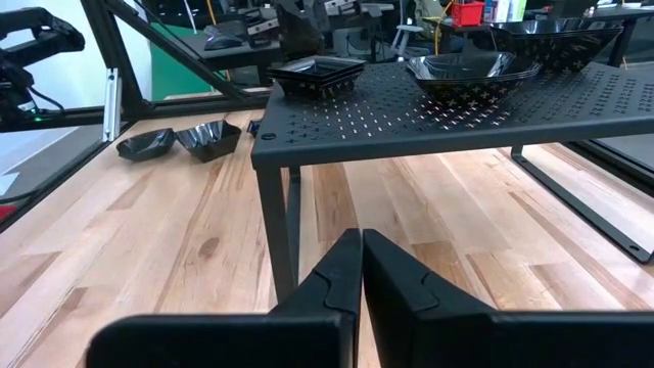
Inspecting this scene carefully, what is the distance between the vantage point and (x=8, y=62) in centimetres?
68.2

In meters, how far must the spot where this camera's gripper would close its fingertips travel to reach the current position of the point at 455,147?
0.121

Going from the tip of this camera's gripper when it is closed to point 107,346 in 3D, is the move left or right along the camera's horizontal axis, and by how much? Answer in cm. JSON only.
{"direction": "left", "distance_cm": 3.5}

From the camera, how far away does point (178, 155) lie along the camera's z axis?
0.541 metres

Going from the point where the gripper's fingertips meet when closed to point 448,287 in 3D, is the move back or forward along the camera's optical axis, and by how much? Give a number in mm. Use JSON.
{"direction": "back", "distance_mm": 43}

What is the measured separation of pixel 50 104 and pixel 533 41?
0.969m

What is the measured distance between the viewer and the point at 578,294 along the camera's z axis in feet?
0.842

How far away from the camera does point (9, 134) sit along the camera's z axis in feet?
2.342

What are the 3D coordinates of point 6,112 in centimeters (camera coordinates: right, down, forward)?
(-69.6, -15.5, 70.7)

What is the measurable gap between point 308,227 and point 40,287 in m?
0.255

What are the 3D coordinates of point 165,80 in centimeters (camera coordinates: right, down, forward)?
(-110.4, -69.6, 219.6)

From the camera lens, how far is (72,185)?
47.7 cm

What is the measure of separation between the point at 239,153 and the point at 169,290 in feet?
0.917

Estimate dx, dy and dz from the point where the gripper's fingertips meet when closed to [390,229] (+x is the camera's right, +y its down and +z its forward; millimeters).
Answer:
(51, 27, 235)

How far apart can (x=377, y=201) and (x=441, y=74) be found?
0.549 feet

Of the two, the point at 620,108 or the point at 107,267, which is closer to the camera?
the point at 620,108

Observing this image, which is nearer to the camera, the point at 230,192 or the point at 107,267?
the point at 107,267

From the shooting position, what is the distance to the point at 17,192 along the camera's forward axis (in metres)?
0.469

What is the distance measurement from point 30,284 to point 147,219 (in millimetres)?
118

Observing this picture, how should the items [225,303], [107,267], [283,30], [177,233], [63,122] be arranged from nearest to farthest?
[225,303], [107,267], [177,233], [283,30], [63,122]

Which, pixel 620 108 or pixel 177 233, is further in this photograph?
pixel 177 233

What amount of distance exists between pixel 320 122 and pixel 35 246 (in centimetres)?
35.7

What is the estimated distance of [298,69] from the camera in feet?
0.979

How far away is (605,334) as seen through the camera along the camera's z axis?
36 millimetres

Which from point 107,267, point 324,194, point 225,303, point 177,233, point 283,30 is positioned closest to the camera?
point 225,303

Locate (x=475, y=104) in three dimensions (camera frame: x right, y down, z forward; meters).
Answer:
(0.104, -0.058, 0.239)

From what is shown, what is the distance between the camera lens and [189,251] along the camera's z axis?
1.101 ft
